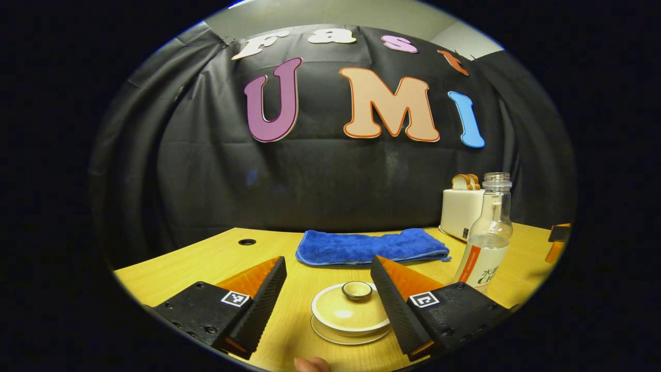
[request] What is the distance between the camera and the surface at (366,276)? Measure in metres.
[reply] 0.239 metres.
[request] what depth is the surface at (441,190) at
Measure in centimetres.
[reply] 47.4 centimetres.
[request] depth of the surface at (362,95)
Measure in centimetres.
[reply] 45.0 centimetres.
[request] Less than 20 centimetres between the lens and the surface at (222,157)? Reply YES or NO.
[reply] NO.
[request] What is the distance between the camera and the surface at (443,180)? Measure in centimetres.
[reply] 47.0 centimetres.
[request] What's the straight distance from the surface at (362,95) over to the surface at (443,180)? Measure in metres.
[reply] 0.422 metres.
